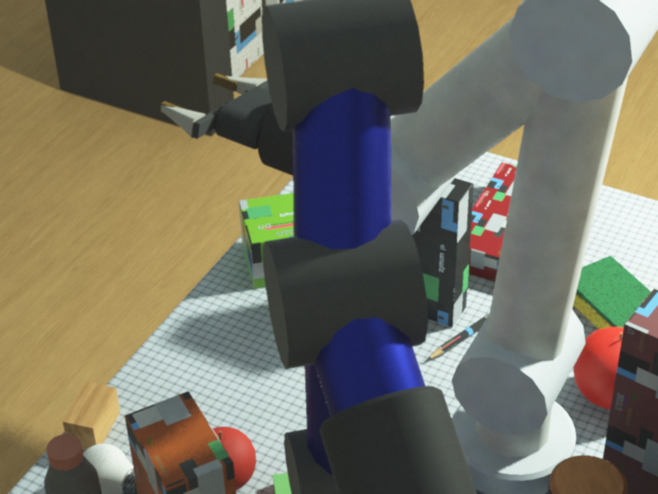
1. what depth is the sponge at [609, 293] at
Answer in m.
roughly 1.49 metres
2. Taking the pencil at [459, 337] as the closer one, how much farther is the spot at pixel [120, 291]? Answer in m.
roughly 1.02 metres
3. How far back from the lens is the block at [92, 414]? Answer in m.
roughly 1.35 metres
